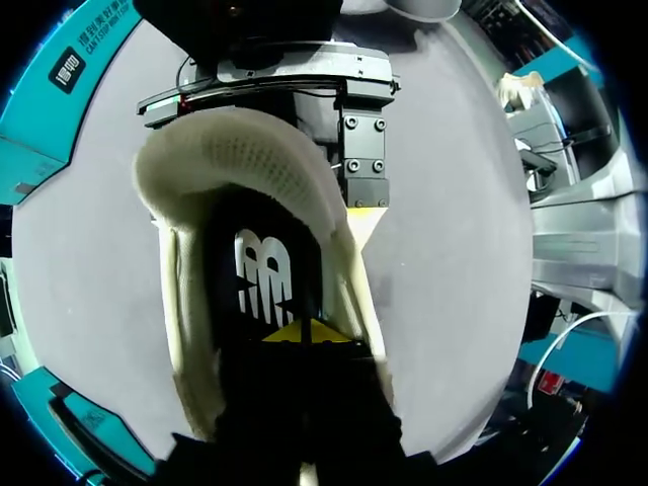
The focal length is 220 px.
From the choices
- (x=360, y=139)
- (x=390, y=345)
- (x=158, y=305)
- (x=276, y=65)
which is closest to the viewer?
(x=276, y=65)

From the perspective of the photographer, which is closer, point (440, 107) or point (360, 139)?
point (360, 139)

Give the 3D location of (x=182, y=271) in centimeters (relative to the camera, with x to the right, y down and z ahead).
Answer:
(-5.1, 1.1, 7.0)

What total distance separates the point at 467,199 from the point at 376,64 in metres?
0.17

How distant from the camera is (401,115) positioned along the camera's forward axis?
164 millimetres

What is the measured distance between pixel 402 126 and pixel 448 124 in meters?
0.07

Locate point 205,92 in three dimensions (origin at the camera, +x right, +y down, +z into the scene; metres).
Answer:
(-0.055, -0.074, 0.076)

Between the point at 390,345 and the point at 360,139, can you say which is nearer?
the point at 360,139

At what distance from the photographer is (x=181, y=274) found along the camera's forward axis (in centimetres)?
7.0

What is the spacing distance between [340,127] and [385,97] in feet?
0.08

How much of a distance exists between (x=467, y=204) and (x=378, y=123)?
15.5cm

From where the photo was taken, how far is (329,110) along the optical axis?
0.15m

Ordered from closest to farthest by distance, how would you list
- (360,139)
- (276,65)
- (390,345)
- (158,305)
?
(276,65) → (360,139) → (158,305) → (390,345)

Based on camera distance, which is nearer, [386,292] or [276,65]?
[276,65]

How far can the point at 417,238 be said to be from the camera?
0.17m

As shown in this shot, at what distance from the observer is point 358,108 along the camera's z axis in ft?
0.28

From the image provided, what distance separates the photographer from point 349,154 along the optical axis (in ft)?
0.29

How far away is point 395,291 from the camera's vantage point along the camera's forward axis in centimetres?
16.2

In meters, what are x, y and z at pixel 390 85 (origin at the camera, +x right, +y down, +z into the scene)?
(0.033, -0.071, 0.074)

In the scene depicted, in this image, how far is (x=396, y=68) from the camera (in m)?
0.17

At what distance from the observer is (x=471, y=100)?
7.28 inches

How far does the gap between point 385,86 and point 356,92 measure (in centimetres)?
1.4

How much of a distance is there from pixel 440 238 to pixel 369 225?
0.367 ft
